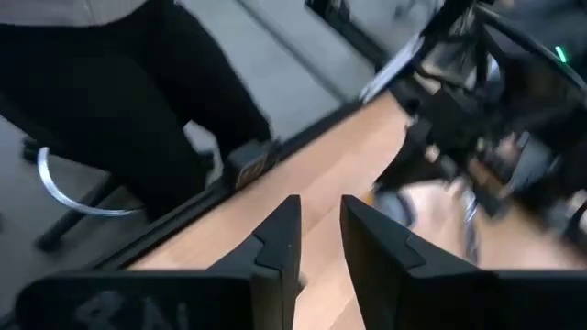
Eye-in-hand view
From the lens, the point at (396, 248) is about 2.7 in away.
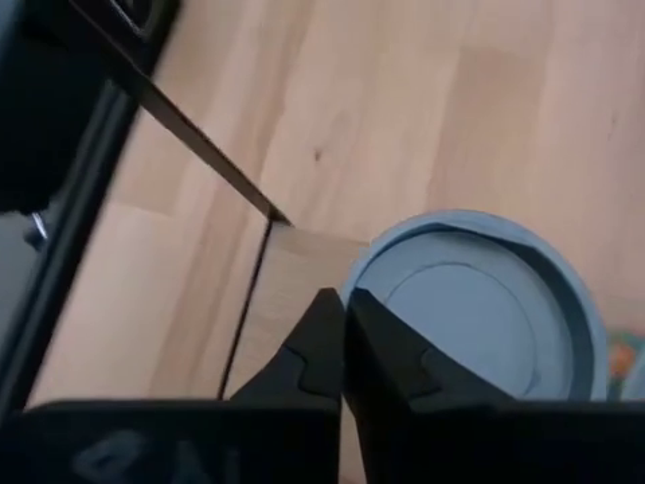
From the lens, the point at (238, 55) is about 10.8 in away.
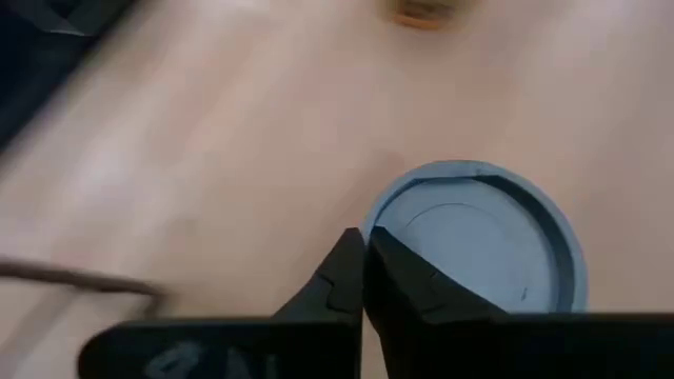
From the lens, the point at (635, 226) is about 5.9 in away.
